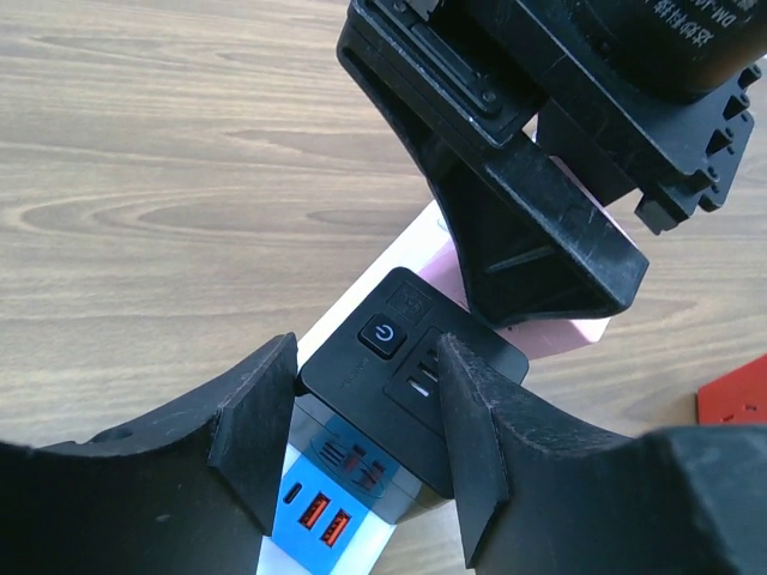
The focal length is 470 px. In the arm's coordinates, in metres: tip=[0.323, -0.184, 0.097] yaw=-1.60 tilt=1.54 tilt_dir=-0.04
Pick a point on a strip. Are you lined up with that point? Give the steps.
Strip: at (354, 527)
Going straight down, the gripper lands at: (368, 345)
Gap right in the image: about 0.006 m, after correcting for the viewing angle (in raw pixels, the point is left of the landing spot)
Gap up in the image: about -0.043 m
Image right, in the arm's axes = (cos(yaw), sin(yaw)) = (cos(-1.60), sin(-1.60)) = (-0.029, -1.000)
Image up, in the arm's axes = (-sin(yaw), cos(yaw)) = (1.000, -0.029)
Move = gap right * image right + gap up * image up = 0.006 * (-0.029, -1.000) + (-0.043) * (1.000, -0.029) = (-0.043, -0.005) m
New position = tip + move = (0.323, -0.184) + (-0.043, -0.005) = (0.280, -0.189) m
Length of the move = sqrt((-0.043)^2 + (-0.005)^2) = 0.043 m
Lined up (within 0.02 m)? 0.043 >= 0.02, so no
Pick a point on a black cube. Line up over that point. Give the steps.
Black cube: at (373, 383)
Going straight down, the gripper lands at: (368, 345)
Gap right in the image: about 0.001 m
Gap up in the image: about -0.014 m
Image right, in the arm's axes = (cos(yaw), sin(yaw)) = (cos(-1.60), sin(-1.60)) = (-0.029, -1.000)
Image up, in the arm's axes = (-sin(yaw), cos(yaw)) = (1.000, -0.029)
Move = gap right * image right + gap up * image up = 0.001 * (-0.029, -1.000) + (-0.014) * (1.000, -0.029) = (-0.014, -0.001) m
New position = tip + move = (0.323, -0.184) + (-0.014, -0.001) = (0.309, -0.185) m
Length of the move = sqrt((-0.014)^2 + (-0.001)^2) = 0.014 m
Lined up already (within 0.02 m)? 0.014 < 0.02, so yes
